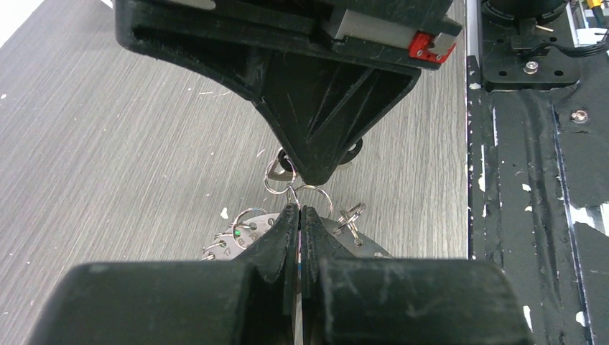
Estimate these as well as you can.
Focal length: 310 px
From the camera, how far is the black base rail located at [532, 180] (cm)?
That's 22.5cm.
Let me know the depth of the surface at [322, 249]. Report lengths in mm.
I'd say 90mm.
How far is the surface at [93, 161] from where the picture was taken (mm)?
The depth is 333mm.
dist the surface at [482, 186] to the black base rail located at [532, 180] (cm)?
It's about 3.5cm.
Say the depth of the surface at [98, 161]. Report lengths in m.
0.331m, roughly.
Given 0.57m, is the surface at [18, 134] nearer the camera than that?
yep
